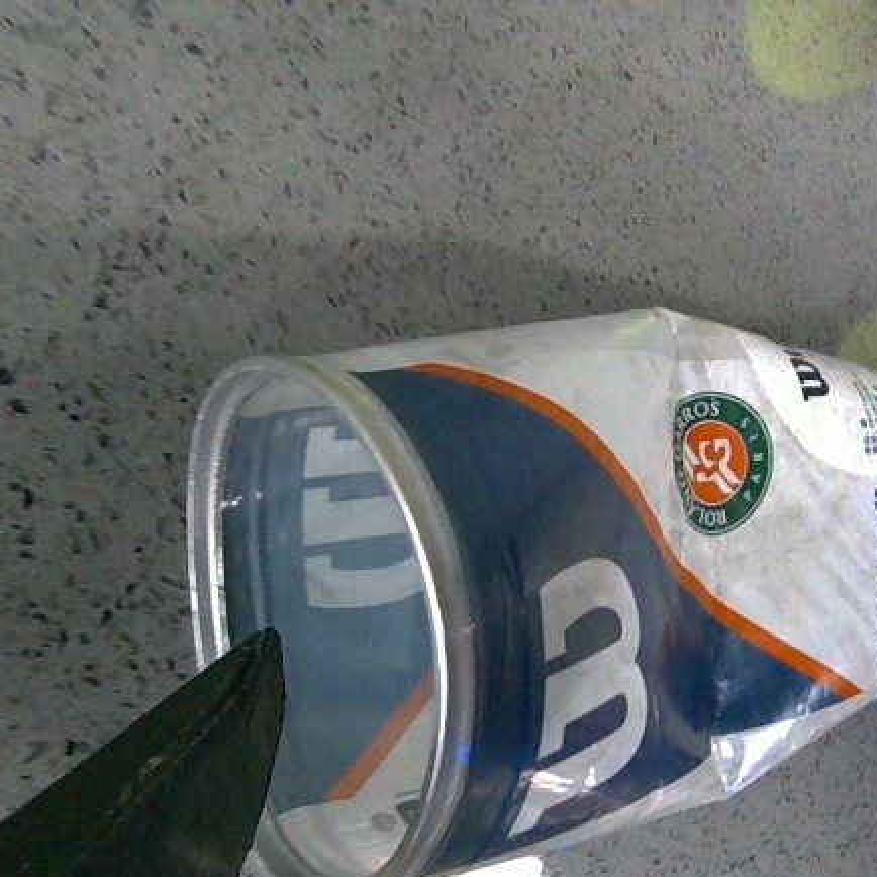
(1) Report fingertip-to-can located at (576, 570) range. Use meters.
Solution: 0.016 m
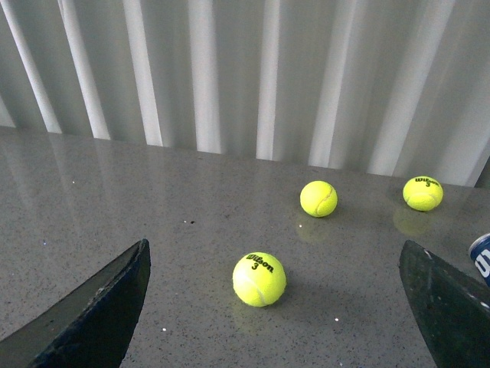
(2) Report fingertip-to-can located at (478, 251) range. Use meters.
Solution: 0.446 m
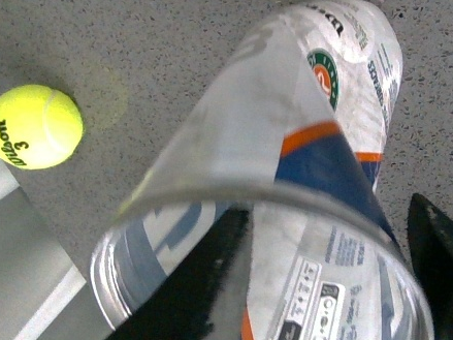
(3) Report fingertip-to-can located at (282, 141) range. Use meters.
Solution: 0.020 m
